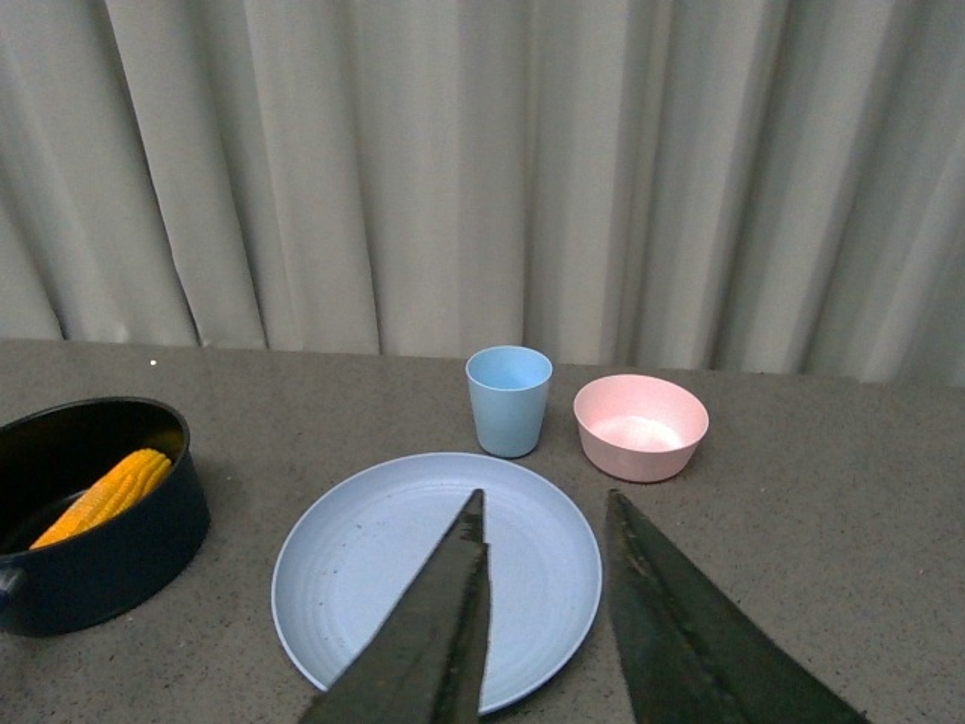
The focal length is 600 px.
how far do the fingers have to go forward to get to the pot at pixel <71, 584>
Roughly 0.183 m ahead of the tips.
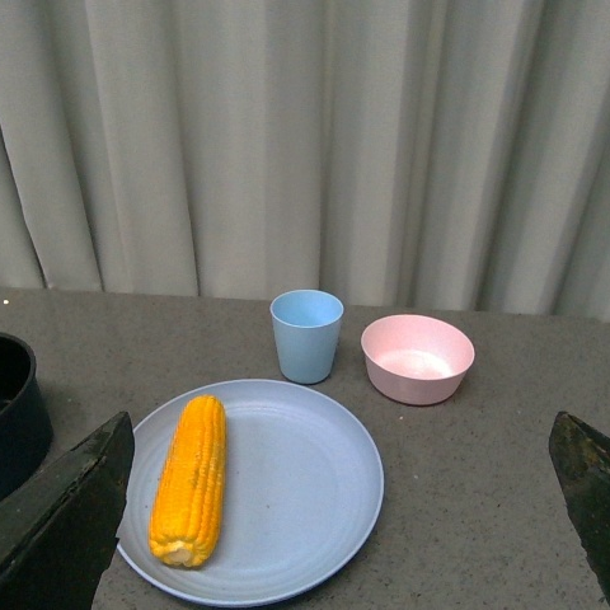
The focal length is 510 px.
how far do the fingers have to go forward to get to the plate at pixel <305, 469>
Roughly 0.242 m ahead of the tips.
